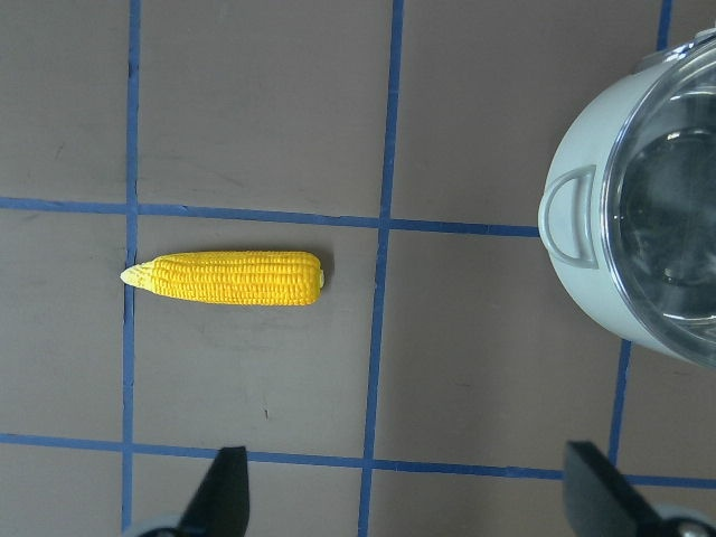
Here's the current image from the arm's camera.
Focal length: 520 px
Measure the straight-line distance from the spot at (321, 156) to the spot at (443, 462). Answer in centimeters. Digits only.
32.0

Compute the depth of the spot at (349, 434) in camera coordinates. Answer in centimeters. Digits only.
50.8

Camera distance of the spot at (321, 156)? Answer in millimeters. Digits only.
482

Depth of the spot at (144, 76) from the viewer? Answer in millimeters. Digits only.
478

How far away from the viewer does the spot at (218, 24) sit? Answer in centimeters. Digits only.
47.1

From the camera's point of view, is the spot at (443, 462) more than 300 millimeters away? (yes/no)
Yes.

